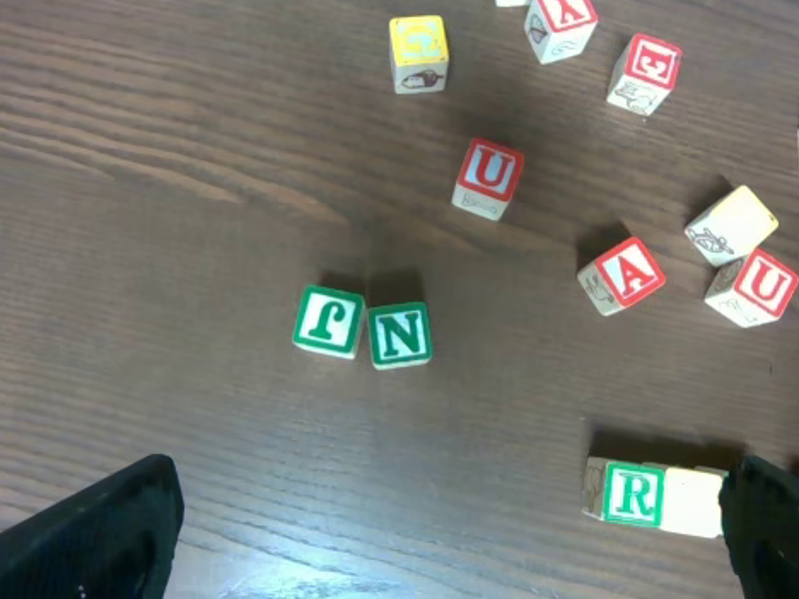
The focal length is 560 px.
### From the camera's view, to catch the yellow-topped cube at (x=417, y=45) before it topples sideways into the green-edged cube at (x=622, y=485), put the support on its right or left side?
Right

### Suppose the picture is reflected across a vertical line. Would the green-edged cube at (x=622, y=485) then sit to the right or left of the yellow-topped cube at (x=417, y=45)?
Left

### Holding the green-faced cube at (x=330, y=311) still, which way must the gripper be shifted, left or right as the camera sees it, to end up at the green-faced cube at (x=330, y=311)?
Left

### If the wrist camera were remounted upside down, on which side of the gripper would the green-faced cube at (x=330, y=311) show up in its photos, right or left?
Right

